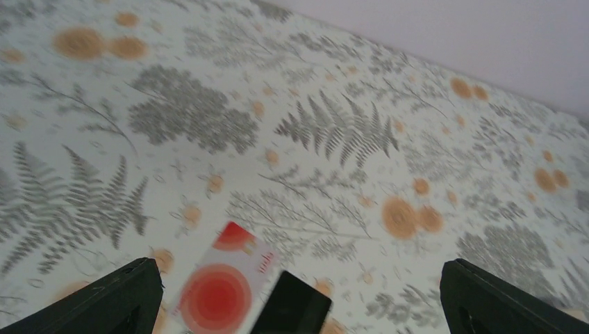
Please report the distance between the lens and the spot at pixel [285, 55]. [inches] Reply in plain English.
The camera is separated from the spot at pixel [285, 55] by 14.4 in.
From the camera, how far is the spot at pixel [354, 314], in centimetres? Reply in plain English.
The distance between the lens and the spot at pixel [354, 314] is 26.6 cm.
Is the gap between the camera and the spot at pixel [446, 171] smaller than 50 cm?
Yes
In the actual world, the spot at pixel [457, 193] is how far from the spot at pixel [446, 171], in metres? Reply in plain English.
The 3D distance between the spot at pixel [457, 193] and the spot at pixel [446, 171] comes to 0.029 m.
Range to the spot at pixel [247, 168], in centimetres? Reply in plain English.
The spot at pixel [247, 168] appears at a camera distance of 28.9 cm.
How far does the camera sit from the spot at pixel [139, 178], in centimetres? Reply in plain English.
In camera coordinates, the spot at pixel [139, 178] has a depth of 25.3 cm.
